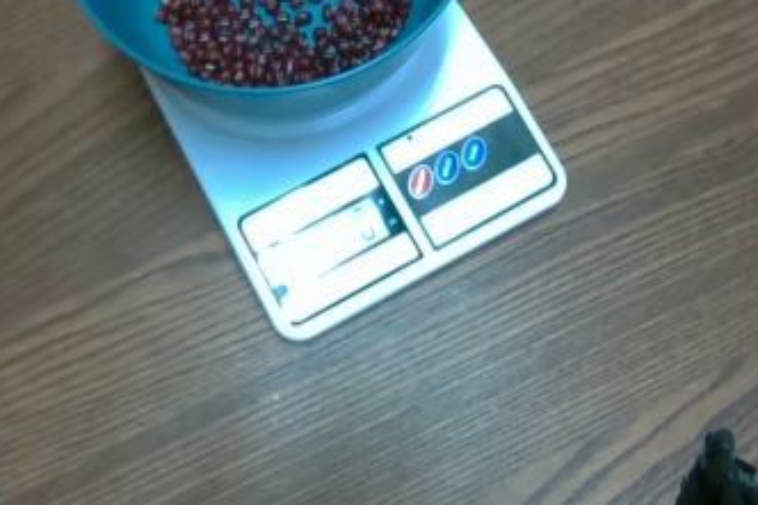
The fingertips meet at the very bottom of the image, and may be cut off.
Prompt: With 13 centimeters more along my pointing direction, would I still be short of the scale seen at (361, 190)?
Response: yes

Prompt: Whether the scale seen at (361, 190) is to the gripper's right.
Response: yes

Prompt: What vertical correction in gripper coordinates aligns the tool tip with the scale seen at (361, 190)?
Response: 6.6 centimeters down

